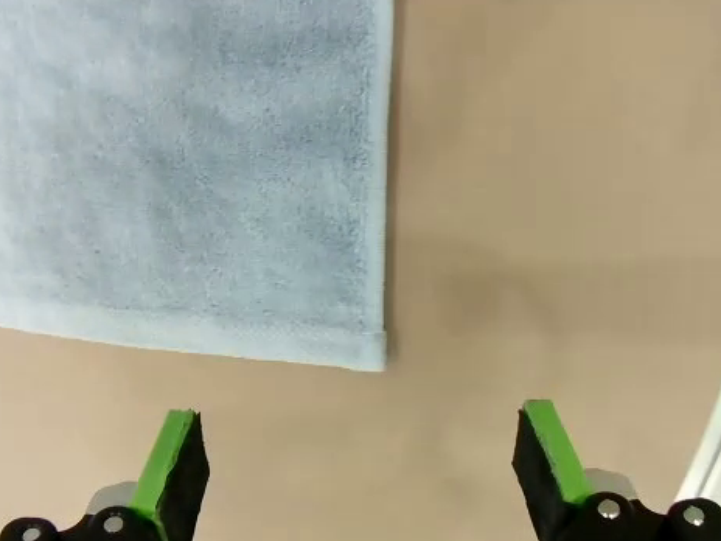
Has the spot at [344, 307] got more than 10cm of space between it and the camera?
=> Yes
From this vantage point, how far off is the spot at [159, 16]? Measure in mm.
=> Approx. 182mm
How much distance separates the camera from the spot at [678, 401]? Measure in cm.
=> Approx. 20.8cm
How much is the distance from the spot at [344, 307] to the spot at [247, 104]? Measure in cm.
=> Approx. 8.3cm
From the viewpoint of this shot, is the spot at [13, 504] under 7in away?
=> No
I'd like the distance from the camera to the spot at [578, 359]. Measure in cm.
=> Approx. 20.8cm
